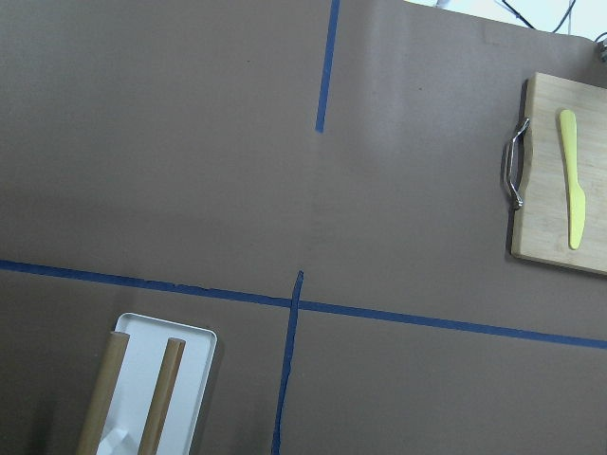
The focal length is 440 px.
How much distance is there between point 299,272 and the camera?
1.655 feet

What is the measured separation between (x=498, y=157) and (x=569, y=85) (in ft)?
0.446

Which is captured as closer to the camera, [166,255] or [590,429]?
[166,255]

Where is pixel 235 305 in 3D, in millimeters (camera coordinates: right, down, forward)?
(-76, 84, 491)

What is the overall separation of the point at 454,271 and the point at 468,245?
0.118 feet

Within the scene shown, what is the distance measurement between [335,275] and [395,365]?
12.3 cm

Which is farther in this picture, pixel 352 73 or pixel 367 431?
pixel 352 73

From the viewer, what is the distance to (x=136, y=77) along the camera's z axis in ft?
1.675

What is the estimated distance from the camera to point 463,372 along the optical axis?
0.512 meters

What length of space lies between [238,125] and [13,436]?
405mm

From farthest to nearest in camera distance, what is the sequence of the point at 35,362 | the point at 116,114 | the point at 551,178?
1. the point at 551,178
2. the point at 116,114
3. the point at 35,362

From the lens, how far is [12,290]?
46.4 centimetres

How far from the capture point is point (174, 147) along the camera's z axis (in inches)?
19.91

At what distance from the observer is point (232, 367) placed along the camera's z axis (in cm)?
48.1

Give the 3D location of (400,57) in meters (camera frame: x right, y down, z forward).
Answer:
(0.122, -0.218, 0.556)

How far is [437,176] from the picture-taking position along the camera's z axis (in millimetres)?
541

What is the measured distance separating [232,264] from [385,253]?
17.8 cm

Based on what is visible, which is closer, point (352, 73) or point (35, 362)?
point (35, 362)

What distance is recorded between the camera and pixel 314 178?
522mm

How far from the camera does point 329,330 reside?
0.500 metres

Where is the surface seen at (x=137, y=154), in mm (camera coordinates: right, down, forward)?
(-188, -86, 499)

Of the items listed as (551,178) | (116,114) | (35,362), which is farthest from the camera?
(551,178)

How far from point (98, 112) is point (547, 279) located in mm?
568
